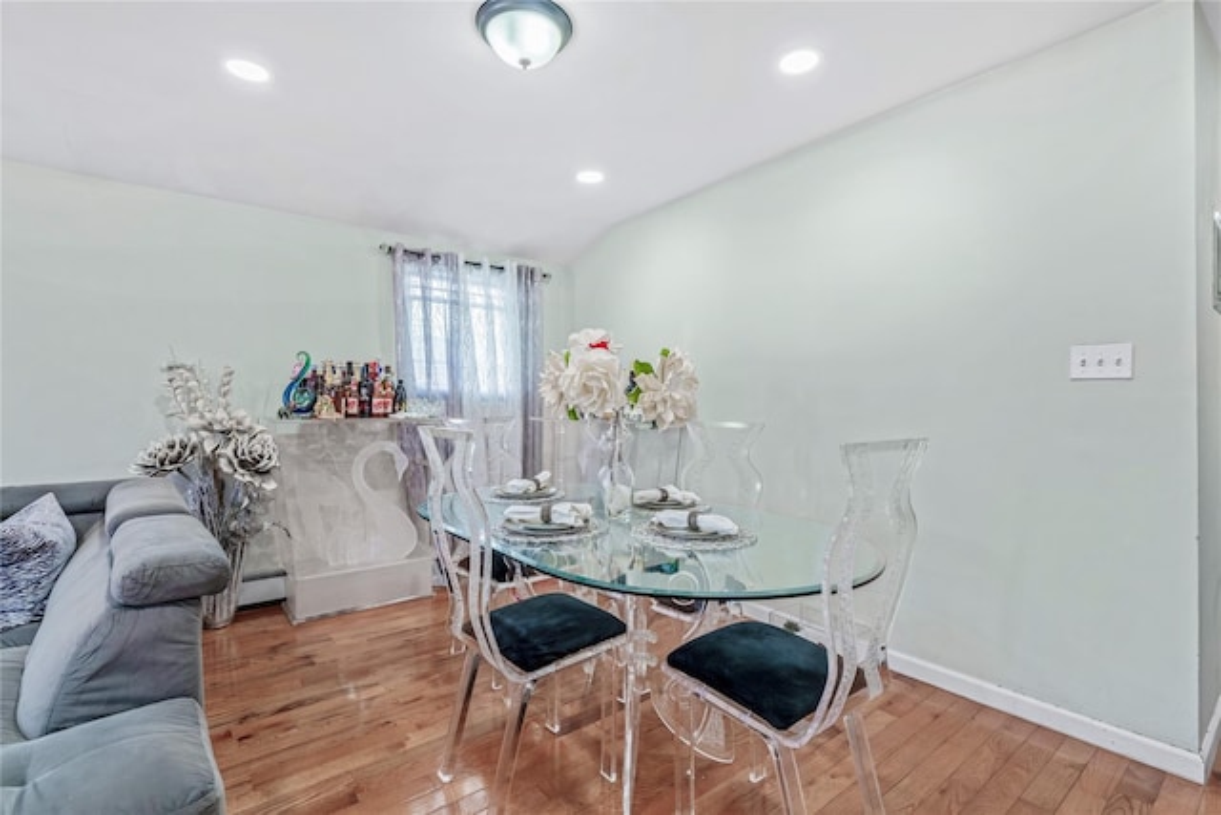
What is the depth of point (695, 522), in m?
1.703
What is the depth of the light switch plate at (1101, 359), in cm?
187.9
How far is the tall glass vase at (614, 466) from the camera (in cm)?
200.4
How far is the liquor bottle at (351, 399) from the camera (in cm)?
321.0
